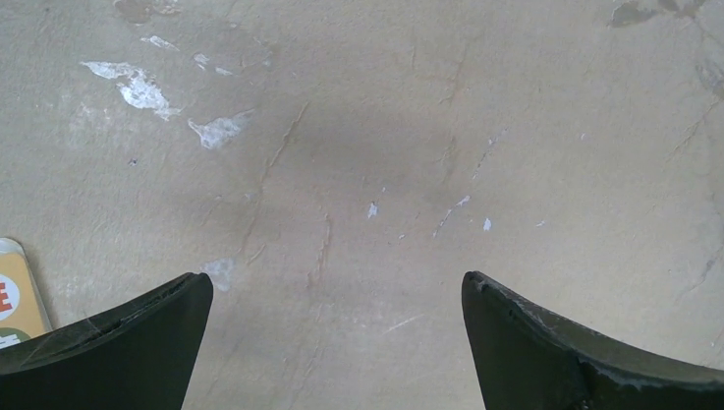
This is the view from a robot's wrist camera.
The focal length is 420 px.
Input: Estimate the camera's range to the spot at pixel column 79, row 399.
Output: The camera is 0.075 metres from the spot at pixel column 79, row 399.
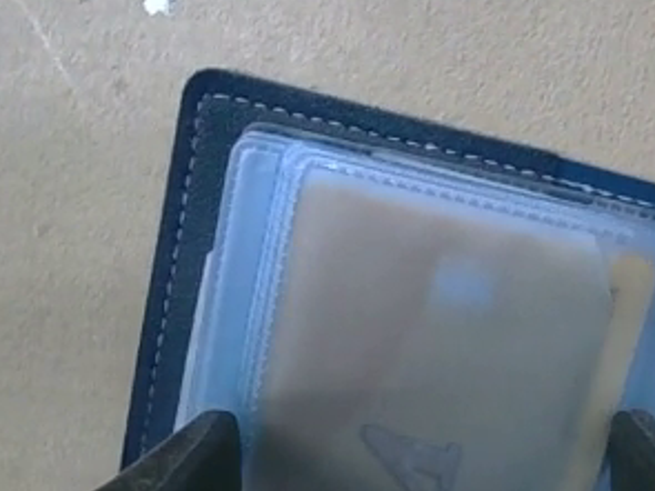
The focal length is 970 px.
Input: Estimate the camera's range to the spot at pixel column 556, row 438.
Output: The camera is 0.146 metres from the spot at pixel column 556, row 438.
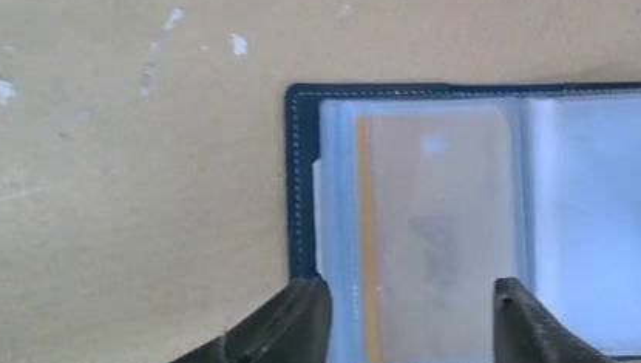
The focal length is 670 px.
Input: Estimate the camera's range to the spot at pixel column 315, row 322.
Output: The camera is 0.140 metres from the spot at pixel column 315, row 322.
